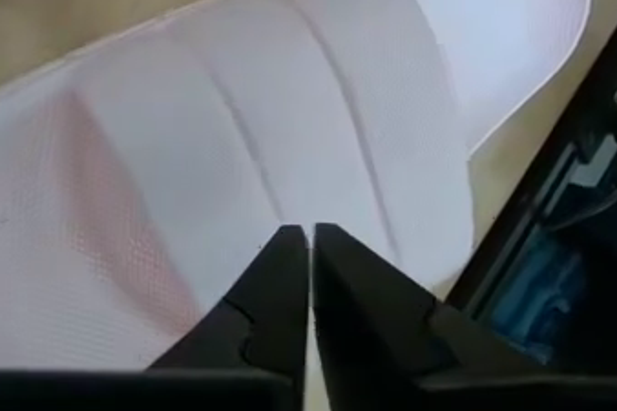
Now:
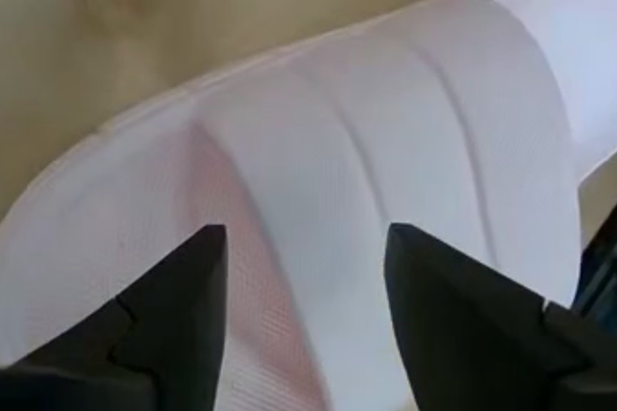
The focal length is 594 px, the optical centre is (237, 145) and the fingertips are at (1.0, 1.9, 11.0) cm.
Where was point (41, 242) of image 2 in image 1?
out of view
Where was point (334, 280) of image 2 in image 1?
[223, 255]
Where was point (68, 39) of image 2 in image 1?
out of view
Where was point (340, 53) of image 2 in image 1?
[218, 18]
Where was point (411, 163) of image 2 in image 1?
[294, 131]
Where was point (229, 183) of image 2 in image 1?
[107, 157]
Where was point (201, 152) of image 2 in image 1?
[81, 123]
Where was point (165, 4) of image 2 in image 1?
out of view
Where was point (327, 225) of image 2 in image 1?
[210, 199]
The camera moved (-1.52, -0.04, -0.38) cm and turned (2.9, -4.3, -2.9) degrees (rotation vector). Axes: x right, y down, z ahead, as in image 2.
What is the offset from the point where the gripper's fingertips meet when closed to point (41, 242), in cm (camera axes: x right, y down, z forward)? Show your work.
Same point in image 1: out of view, so can't triangulate
Depth by eye ≈ 13.1 cm
Right of the camera = (x - centre x) × depth / focal length = (41 - 237) × 13.1 / 594 = -4.3 cm
Down from the camera = (y - centre y) × depth / focal length = (242 - 145) × 13.1 / 594 = 2.1 cm
From the fingertips = (right, down, depth) - fingertips = (-4.3, 2.1, 13.1) - (1.0, 1.9, 11.0) = (-5.3, 0.2, 2.1) cm
Would closing now pinch that exact spot? no
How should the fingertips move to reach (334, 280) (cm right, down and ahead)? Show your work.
Same point in image 1: (223, 255)
Lens distortion: small
Corrected for the turn = (223, 255) rotated by (-2.9, 4.3, 2.9) degrees = (261, 287)
Parallax in x = 261 - 334 = -73 px
Pixels from centre = 261 - 237 = 24 px
Depth = (focal length × move right - pixels from centre × move ahead) / parallax = (594 × (-1.52) - 24 × (-0.38)) / (-73) = (-902.88 - (-9.12)) / (-73) = -893.76 / (-73) = 12.2 cm
Right of the camera = (x - centre x) × depth / focal length = (334 - 237) × 12.2 / 594 = 2.0 cm
Down from the camera = (y - centre y) × depth / focal length = (280 - 145) × 12.2 / 594 = 2.8 cm
From the fingertips = (right, down, depth) - fingertips = (2.0, 2.8, 12.2) - (1.0, 1.9, 11.0) = (1.0, 0.9, 1.2) cm
Would closing now pinch that exact spot? maybe
